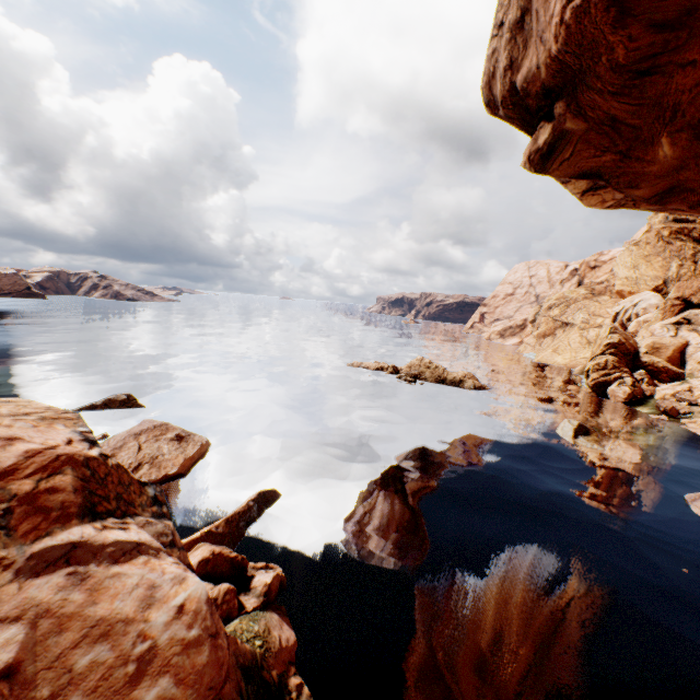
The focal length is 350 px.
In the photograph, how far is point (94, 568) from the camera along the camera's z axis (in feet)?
13.7

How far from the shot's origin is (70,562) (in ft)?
13.5

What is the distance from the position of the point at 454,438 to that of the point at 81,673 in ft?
75.2

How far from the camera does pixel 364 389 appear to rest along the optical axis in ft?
114

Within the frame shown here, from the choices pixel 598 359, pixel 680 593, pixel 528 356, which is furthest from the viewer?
pixel 528 356

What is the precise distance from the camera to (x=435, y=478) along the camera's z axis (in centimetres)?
1827

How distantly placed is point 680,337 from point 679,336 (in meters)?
0.24

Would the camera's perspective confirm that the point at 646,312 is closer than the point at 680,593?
No

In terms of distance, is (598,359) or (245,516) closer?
(245,516)

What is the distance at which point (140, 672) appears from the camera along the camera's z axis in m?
3.71

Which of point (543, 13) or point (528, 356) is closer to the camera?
point (543, 13)

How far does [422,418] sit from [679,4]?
24.0 m

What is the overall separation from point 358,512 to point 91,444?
38.0 ft

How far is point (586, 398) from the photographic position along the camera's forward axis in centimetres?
3938

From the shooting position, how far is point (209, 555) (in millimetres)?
9820

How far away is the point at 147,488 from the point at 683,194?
26.9 m

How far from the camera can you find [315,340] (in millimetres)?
68125

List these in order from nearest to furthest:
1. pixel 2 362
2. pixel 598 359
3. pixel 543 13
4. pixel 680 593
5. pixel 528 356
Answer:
pixel 680 593, pixel 543 13, pixel 2 362, pixel 598 359, pixel 528 356

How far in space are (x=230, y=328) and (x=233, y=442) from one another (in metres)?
58.9

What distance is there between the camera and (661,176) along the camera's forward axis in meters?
17.9

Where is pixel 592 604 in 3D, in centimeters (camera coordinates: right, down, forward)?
(769, 807, 1111)

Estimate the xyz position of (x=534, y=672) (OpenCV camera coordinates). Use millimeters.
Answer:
(4653, 8132, 8836)

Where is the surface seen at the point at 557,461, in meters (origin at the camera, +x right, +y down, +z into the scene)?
(12.92, 6.92, 21.81)
